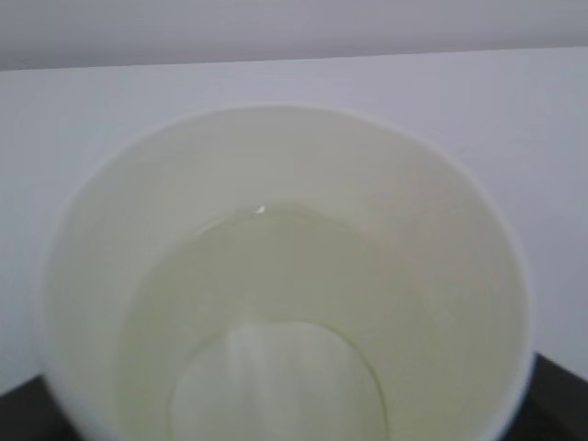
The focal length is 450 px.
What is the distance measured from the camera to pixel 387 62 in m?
0.329

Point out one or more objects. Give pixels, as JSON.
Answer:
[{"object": "cup", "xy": [441, 231]}]

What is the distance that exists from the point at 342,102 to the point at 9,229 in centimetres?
18.5

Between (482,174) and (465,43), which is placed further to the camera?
(465,43)

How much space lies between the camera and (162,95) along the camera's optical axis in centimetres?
27.0

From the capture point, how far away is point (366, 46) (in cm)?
36.9

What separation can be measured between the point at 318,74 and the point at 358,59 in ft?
0.146

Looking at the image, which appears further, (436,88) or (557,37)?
(557,37)

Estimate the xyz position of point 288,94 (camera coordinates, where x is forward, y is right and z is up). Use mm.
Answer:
(281, -4, 69)

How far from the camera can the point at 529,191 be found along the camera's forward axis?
211 millimetres

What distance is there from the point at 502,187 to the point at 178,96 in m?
0.184

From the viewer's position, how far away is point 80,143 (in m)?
0.224

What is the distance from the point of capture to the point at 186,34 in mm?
333

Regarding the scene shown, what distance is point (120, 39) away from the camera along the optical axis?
0.325 metres

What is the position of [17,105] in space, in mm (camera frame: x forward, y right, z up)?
(252, -152, 55)

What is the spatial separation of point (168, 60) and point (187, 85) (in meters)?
0.073

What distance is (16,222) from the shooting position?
0.177 m

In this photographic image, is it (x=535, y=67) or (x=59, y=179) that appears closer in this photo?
(x=59, y=179)
